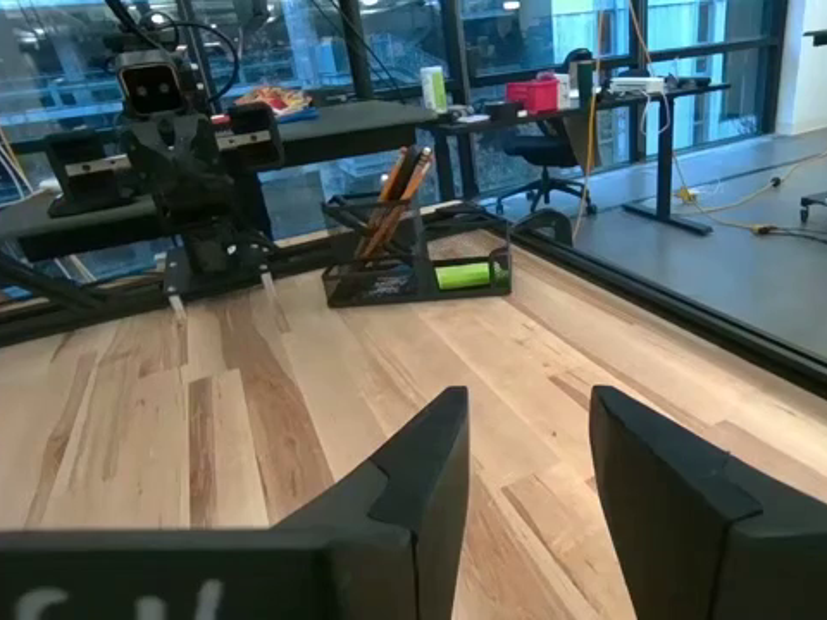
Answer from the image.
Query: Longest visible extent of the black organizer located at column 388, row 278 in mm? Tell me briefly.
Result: About 226 mm.
